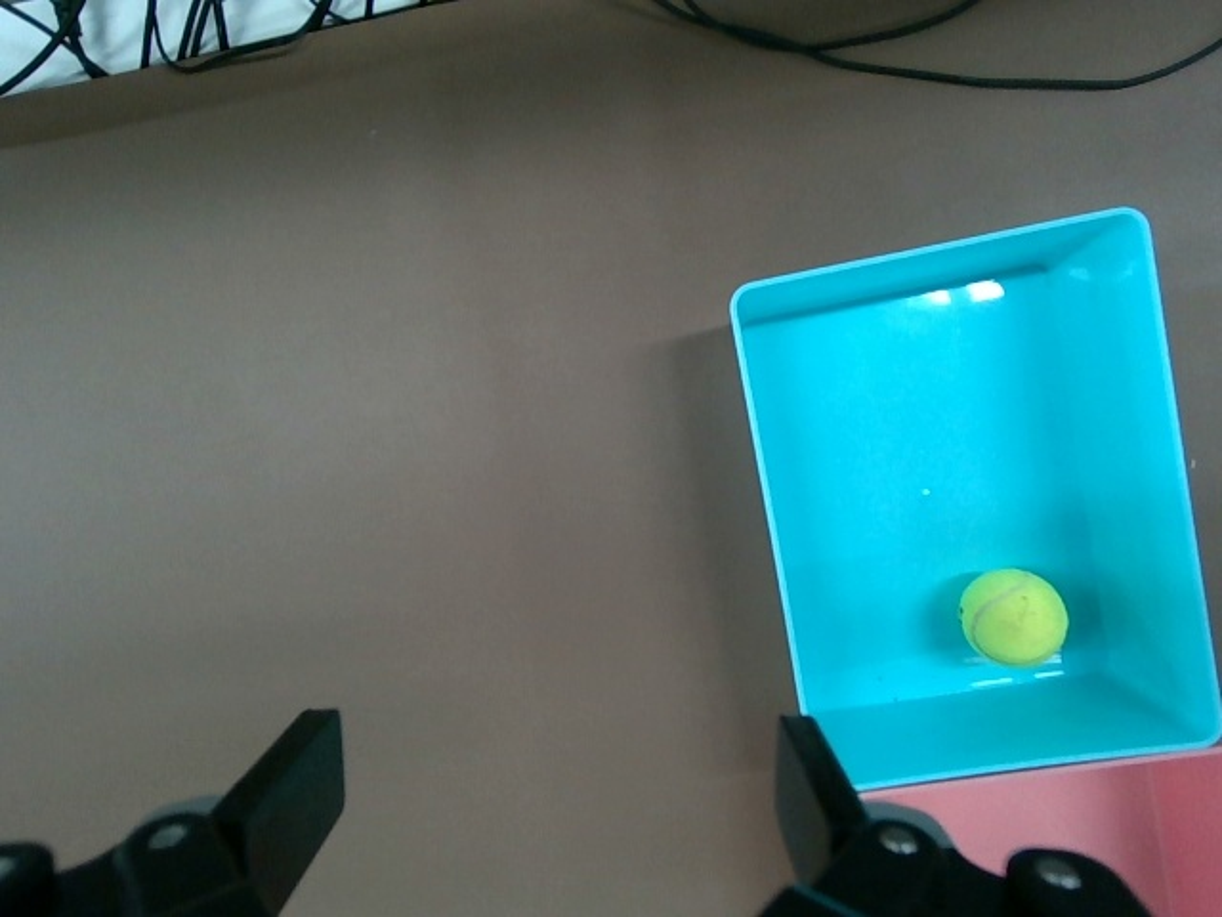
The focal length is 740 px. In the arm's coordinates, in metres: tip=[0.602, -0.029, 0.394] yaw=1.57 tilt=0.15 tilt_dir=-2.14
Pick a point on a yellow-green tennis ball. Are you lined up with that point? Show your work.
Yellow-green tennis ball: pixel (1012, 612)
Where the gripper would land: (662, 521)
Gap right in the image ≈ 0.232 m
Gap up in the image ≈ -0.054 m
Image right, in the arm's axes = (cos(yaw), sin(yaw)) = (cos(1.57), sin(1.57)) = (0.001, 1.000)
Image up, in the arm's axes = (-sin(yaw), cos(yaw)) = (-1.000, 0.001)
Move = gap right × image right + gap up × image up = 0.232 × (0.001, 1.000) + (-0.054) × (-1.000, 0.001) = (0.054, 0.232) m
Goal = tip + move = (0.602, -0.029) + (0.054, 0.232) = (0.656, 0.203) m
Distance to move = √(0.054² + 0.232²) = 0.238 m
Lined up (within 0.02 m)? 0.238 ≥ 0.02, so no
